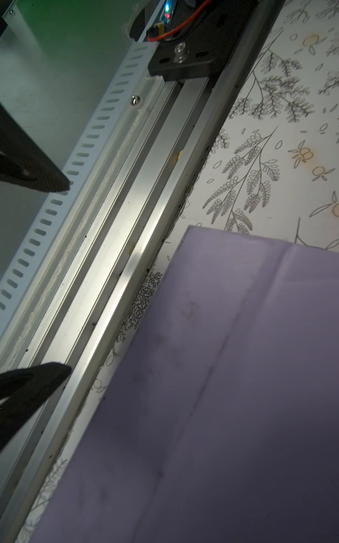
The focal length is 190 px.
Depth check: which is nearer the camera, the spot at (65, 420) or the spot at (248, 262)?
spot at (248, 262)
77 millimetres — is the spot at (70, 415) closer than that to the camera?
No
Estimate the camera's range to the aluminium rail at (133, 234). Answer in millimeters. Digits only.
149
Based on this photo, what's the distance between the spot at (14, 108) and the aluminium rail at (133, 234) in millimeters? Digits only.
307
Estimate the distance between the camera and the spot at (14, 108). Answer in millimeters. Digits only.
276
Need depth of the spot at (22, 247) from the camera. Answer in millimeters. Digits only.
187
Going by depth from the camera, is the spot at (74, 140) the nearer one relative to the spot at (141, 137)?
No
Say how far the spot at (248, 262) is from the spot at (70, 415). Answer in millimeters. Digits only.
145
